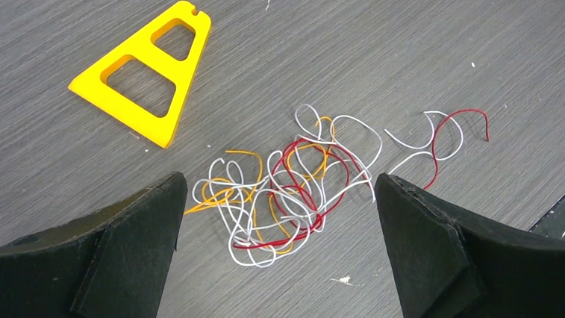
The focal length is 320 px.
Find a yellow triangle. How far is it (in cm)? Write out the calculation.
Location: (156, 128)
Opposite edges: (117, 118), (189, 3)
Size in pixels = sqrt((189 - 117)^2 + (118 - 3)^2) = 136 px
True size ≈ 12.3 cm
Depth = focal length * true size / size in pixels = 320 * 12.3 / 136 = 28.9 cm
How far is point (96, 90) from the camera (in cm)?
27.6
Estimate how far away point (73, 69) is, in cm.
28.8
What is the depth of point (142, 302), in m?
0.10
